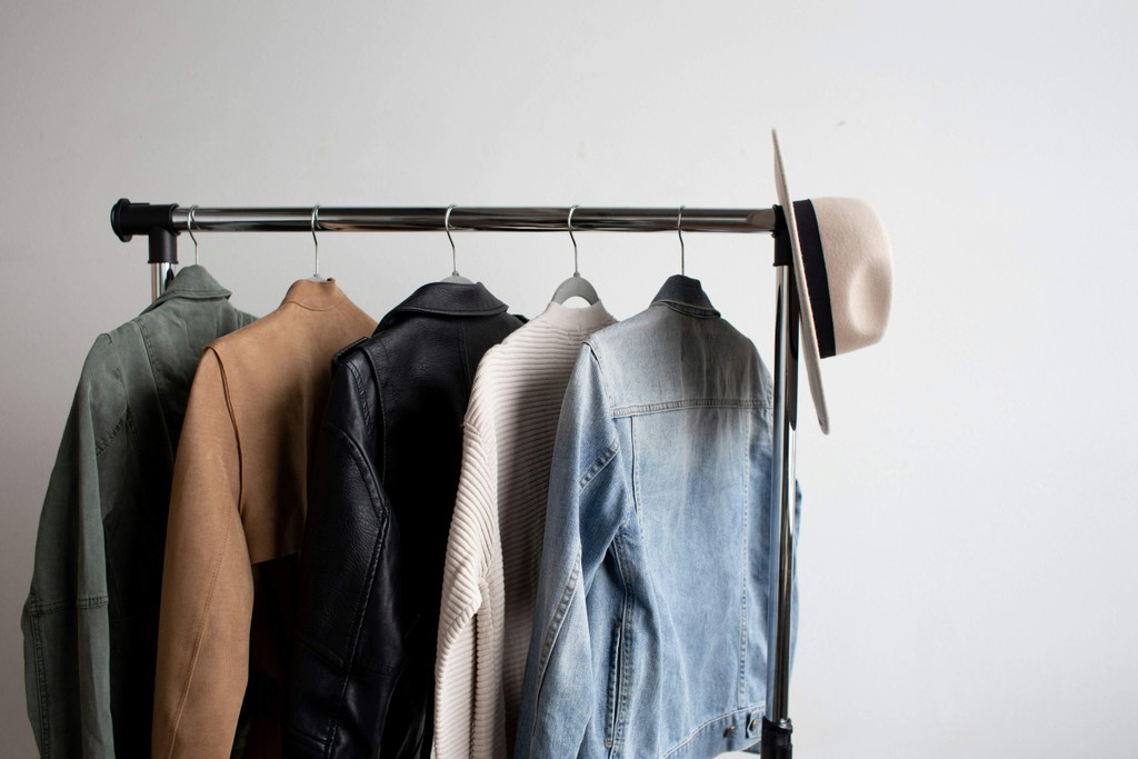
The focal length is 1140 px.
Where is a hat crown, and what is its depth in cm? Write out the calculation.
Position in the image: (855, 270)
Edges: (847, 198), (864, 346)
Span in the image = sqrt((864 - 847)^2 + (346 - 198)^2) = 149 px
Real span ≈ 16.8 cm
Distance = focal length * real span / span in the image = 1140 * 16.8 / 149 = 128.5 cm
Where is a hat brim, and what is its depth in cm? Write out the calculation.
Position in the image: (802, 291)
Edges: (772, 130), (825, 432)
Span in the image = sqrt((825 - 772)^2 + (432 - 130)^2) = 307 px
Real span ≈ 33.9 cm
Distance = focal length * real span / span in the image = 1140 * 33.9 / 307 = 125.9 cm
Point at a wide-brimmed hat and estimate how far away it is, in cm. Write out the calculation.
Position in the image: (835, 276)
Edges: (772, 130), (827, 430)
Span in the image = sqrt((827 - 772)^2 + (430 - 130)^2) = 305 px
Real span ≈ 34.5 cm
Distance = focal length * real span / span in the image = 1140 * 34.5 / 305 = 129.0 cm
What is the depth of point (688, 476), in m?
1.44
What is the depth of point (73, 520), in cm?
134.4
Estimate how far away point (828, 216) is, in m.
1.29
